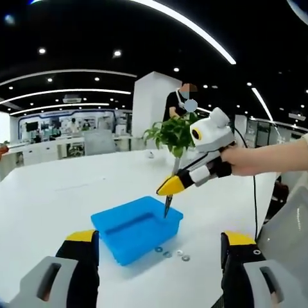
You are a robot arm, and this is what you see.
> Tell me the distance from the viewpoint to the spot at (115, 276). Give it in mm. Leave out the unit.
152
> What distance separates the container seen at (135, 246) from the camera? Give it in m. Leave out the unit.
0.185
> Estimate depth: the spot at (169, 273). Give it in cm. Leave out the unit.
16.4
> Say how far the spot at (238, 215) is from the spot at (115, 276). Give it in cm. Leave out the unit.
36.7
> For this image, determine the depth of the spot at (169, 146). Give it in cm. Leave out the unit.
77.7
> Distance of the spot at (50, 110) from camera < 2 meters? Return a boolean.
False
